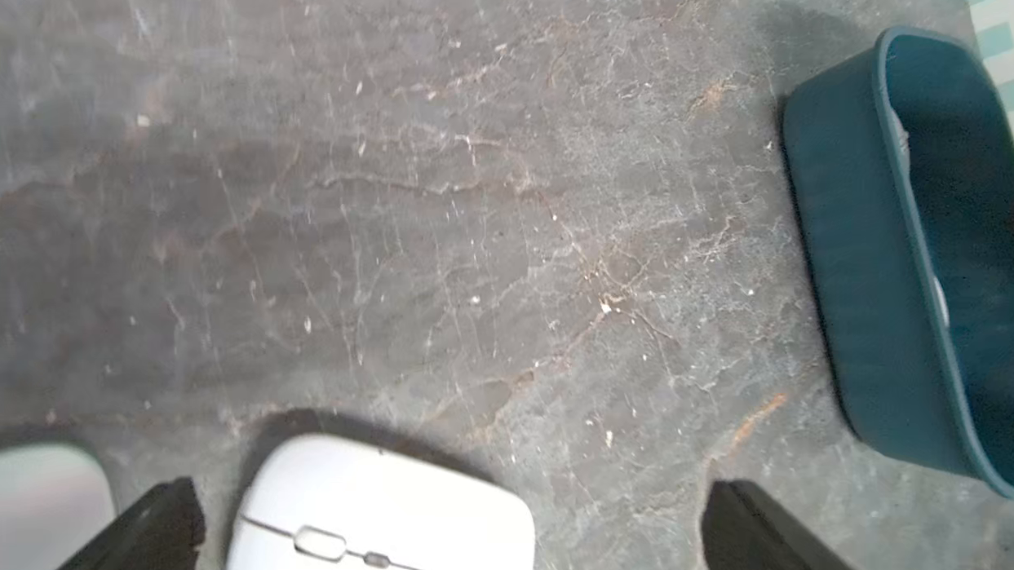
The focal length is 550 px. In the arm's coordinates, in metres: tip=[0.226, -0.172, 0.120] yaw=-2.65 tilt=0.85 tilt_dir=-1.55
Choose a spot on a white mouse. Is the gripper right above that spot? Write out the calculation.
White mouse: pixel (383, 551)
Spot straight below the gripper: (308, 447)
Offset right in the picture ≈ 0.023 m
Offset up in the picture ≈ -0.029 m
Picture right, in the arm's axes = (cos(yaw), sin(yaw)) = (cos(-2.65), sin(-2.65)) = (-0.882, -0.472)
Picture up, in the arm's axes = (-sin(yaw), cos(yaw)) = (0.472, -0.882)
Move = offset right × picture right + offset up × picture up = 0.023 × (-0.882, -0.472) + (-0.029) × (0.472, -0.882) = (-0.034, 0.015) m
New position = tip + move = (0.226, -0.172) + (-0.034, 0.015) = (0.192, -0.157) m
Distance to move = √((-0.034)² + 0.015²) = 0.037 m
Lined up (within 0.02 m)? 0.037 ≥ 0.02, so no
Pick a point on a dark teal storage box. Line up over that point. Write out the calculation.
Dark teal storage box: pixel (959, 398)
Spot straight below the gripper: (308, 447)
Offset right in the picture ≈ 0.304 m
Offset up in the picture ≈ 0.009 m
Picture right, in the arm's axes = (cos(yaw), sin(yaw)) = (cos(-2.65), sin(-2.65)) = (-0.882, -0.472)
Picture up, in the arm's axes = (-sin(yaw), cos(yaw)) = (0.472, -0.882)
Move = offset right × picture right + offset up × picture up = 0.304 × (-0.882, -0.472) + 0.009 × (0.472, -0.882) = (-0.264, -0.151) m
New position = tip + move = (0.226, -0.172) + (-0.264, -0.151) = (-0.038, -0.323) m
Distance to move = √((-0.264)² + (-0.151)²) = 0.304 m
Lined up to begin with (within 0.02 m)? 0.304 ≥ 0.02, so no
